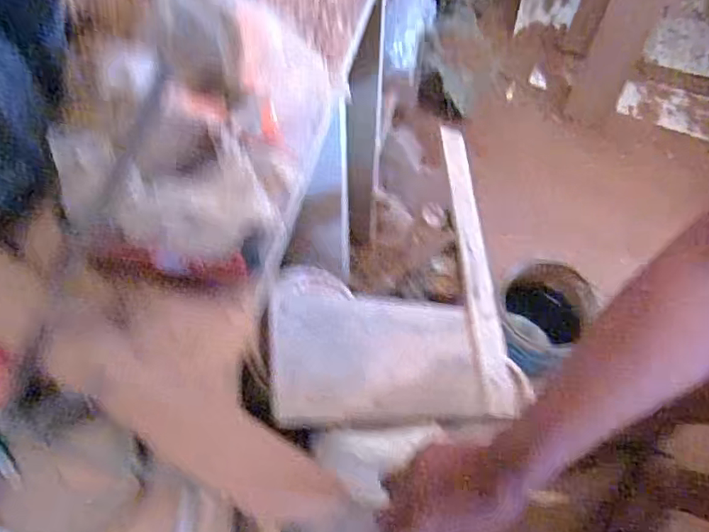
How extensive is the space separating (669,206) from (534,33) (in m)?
0.629

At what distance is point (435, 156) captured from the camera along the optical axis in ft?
4.339

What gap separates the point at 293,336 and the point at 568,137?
46.00 inches

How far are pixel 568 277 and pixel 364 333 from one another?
497mm

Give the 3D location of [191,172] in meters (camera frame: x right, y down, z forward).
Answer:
(-0.097, -0.056, 0.338)

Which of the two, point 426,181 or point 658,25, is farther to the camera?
point 658,25

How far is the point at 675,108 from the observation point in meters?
1.550

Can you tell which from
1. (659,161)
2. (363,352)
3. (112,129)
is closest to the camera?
(112,129)

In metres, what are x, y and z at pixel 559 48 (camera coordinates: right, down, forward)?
(0.607, -0.642, 1.680)

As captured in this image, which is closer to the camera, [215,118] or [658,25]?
[215,118]

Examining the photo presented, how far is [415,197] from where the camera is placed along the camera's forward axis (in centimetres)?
132.3

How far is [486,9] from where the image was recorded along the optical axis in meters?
1.628

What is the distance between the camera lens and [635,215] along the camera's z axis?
1585 millimetres

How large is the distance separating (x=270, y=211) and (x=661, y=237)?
1.535 metres

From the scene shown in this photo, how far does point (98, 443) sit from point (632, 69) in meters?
1.773

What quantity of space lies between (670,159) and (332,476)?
1.330 metres

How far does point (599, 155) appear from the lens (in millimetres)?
1577

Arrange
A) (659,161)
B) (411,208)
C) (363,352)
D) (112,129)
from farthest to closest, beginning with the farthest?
1. (659,161)
2. (411,208)
3. (363,352)
4. (112,129)

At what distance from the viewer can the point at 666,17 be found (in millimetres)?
1581

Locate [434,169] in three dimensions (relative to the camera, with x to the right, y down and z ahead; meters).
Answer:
(0.186, -0.222, 1.314)

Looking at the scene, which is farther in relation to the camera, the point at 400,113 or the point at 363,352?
the point at 400,113

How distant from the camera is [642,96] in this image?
5.117ft

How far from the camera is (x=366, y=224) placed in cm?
124.7
